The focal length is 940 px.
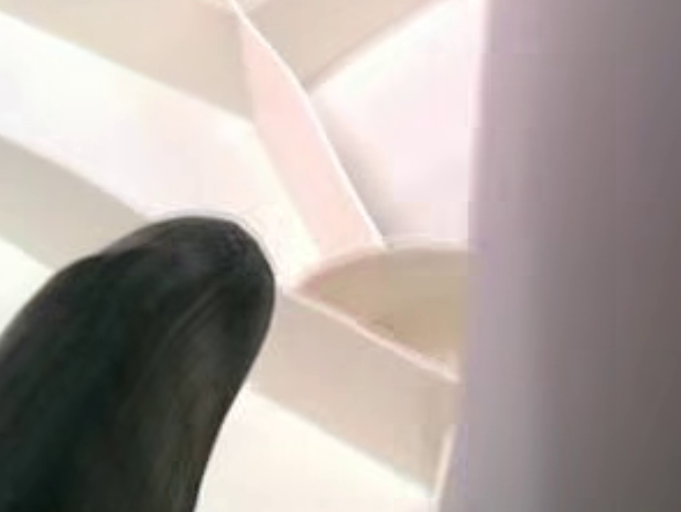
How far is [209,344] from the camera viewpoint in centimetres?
8.2

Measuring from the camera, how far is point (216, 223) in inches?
4.36

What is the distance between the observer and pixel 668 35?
87 mm

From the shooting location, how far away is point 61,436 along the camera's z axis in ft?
0.217

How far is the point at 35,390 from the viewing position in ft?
0.221

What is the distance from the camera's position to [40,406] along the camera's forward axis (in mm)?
67

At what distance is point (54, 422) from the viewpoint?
0.218ft

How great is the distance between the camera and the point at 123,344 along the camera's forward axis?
0.072 meters
